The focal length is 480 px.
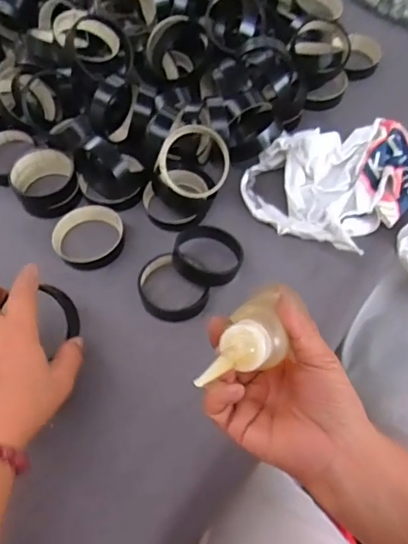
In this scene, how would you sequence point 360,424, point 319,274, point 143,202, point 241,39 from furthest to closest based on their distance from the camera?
point 241,39, point 143,202, point 319,274, point 360,424

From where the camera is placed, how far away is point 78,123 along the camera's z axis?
1.746 feet

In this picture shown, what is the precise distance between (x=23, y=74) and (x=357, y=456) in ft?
1.686

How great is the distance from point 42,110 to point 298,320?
451mm

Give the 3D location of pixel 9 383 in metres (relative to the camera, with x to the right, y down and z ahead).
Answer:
(-0.133, 0.077, 0.326)

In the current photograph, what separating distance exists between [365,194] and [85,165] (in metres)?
0.297

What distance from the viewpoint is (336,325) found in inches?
18.16

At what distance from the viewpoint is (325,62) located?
0.580 metres

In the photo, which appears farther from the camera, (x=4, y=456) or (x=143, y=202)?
(x=143, y=202)

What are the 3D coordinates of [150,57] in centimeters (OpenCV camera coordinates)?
(-5.9, -23.6, 55.2)

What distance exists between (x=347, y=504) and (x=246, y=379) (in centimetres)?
10.4

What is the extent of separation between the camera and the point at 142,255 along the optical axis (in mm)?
491

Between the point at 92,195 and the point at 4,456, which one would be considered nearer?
the point at 4,456

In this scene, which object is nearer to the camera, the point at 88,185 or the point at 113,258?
the point at 113,258

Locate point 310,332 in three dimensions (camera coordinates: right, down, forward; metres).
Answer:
(0.069, 0.040, 0.308)

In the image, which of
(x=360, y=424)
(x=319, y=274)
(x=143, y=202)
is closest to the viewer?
(x=360, y=424)

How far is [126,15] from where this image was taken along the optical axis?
0.601 metres

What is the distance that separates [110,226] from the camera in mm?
501

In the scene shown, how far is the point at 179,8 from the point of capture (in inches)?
22.29

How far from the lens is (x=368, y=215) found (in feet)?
1.636

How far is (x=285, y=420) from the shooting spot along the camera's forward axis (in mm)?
313

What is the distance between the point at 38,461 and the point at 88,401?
63 millimetres

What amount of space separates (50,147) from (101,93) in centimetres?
8.6
